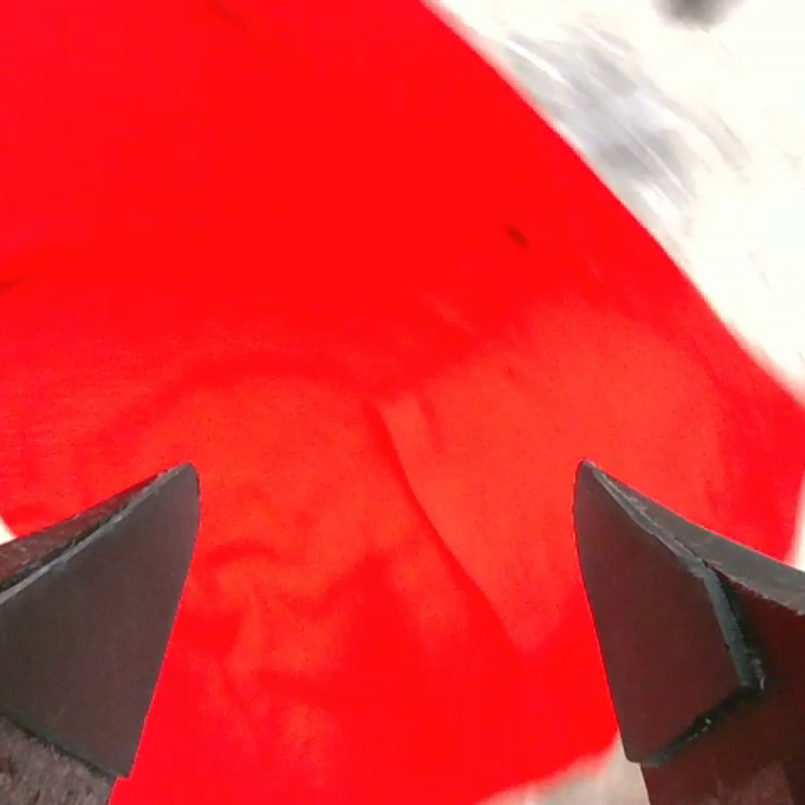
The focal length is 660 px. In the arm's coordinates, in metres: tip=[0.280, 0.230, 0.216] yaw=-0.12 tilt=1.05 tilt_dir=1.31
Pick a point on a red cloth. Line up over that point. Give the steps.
Red cloth: at (270, 244)
Going straight down, the gripper lands at: (309, 493)
Gap right in the image ≈ -0.024 m
Gap up in the image ≈ 0.132 m
Image right, in the arm's axes = (cos(yaw), sin(yaw)) = (cos(-0.12), sin(-0.12)) = (0.993, -0.120)
Image up, in the arm's axes = (-sin(yaw), cos(yaw)) = (0.120, 0.993)
Move = gap right × image right + gap up × image up = -0.024 × (0.993, -0.120) + 0.132 × (0.120, 0.993) = (-0.008, 0.134) m
New position = tip + move = (0.280, 0.230) + (-0.008, 0.134) = (0.272, 0.364) m
Distance to move = √((-0.008)² + 0.134²) = 0.134 m
Lined up before moving (within 0.02 m)? 0.134 ≥ 0.02, so no
